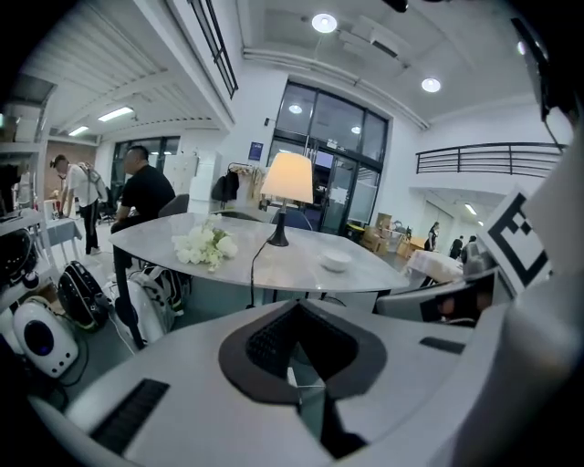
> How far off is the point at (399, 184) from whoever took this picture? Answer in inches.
140.8 in.
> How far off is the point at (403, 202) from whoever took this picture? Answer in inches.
146.1 in.
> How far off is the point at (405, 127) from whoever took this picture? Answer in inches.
125.5 in.
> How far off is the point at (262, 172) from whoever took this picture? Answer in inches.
117.6 in.
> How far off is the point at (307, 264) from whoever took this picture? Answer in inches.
17.6 in.
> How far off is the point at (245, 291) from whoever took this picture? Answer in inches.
48.4 in.
